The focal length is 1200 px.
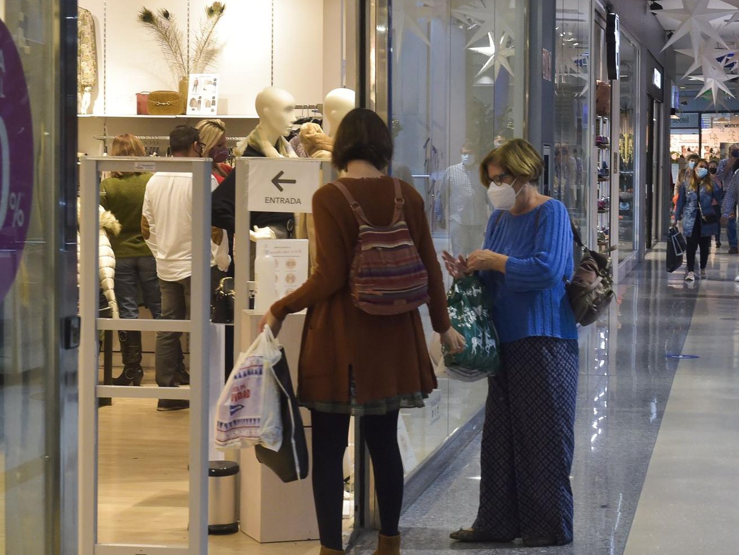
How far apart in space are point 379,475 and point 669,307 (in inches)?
339

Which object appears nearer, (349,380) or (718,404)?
(349,380)

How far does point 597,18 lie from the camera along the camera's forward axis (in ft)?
40.1

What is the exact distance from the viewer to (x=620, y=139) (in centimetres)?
1534

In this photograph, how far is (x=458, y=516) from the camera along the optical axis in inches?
182

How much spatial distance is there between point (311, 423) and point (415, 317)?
475mm

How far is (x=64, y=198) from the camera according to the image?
94.2 inches

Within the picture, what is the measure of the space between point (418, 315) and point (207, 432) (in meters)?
0.85

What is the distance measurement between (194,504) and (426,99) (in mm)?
2533

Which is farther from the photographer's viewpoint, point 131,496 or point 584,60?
point 584,60

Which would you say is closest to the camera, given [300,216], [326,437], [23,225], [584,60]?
[23,225]

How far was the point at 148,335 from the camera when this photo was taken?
26.4ft

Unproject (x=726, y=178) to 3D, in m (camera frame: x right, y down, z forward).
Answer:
(5.08, -1.40, 16.84)

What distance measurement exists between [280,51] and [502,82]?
333 cm

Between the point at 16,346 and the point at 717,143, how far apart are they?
161ft

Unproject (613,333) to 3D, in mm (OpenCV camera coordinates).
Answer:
(2046, 473, 9995)

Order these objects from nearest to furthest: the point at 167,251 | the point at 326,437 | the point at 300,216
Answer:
the point at 326,437
the point at 300,216
the point at 167,251

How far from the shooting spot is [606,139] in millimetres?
12757

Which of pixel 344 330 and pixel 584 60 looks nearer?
pixel 344 330

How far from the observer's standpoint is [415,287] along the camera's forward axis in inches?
142

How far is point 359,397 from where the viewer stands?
3580mm

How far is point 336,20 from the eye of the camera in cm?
540

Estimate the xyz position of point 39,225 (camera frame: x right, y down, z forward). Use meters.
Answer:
(-0.63, -0.10, 2.35)
